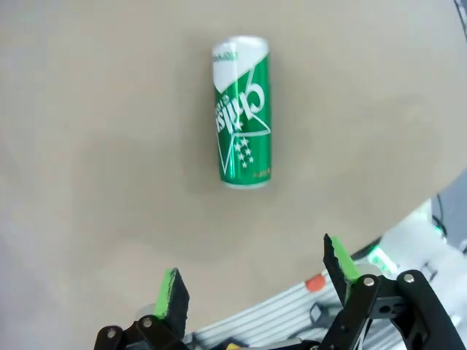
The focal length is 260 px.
Operator: The green can width, in millimetres? Leave out the unit.
Robot: 50
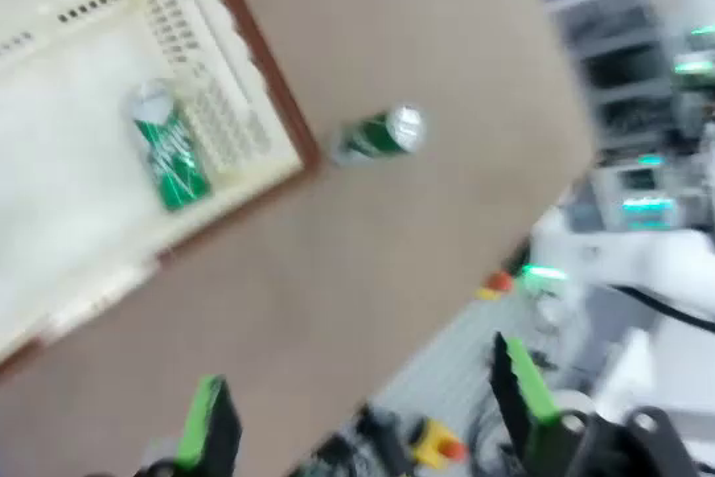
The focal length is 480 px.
Operator: The standing can width, in millimetres? Leave out the unit.
Robot: 50
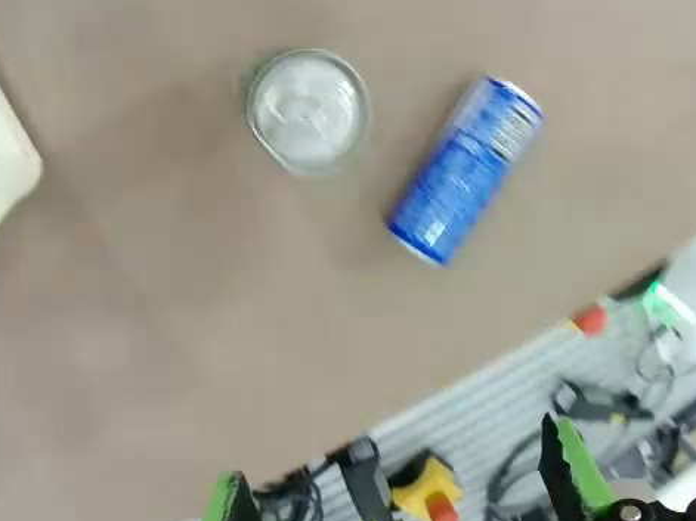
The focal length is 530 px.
Operator: The blue can width, in millimetres? Leave out the unit.
Robot: 55
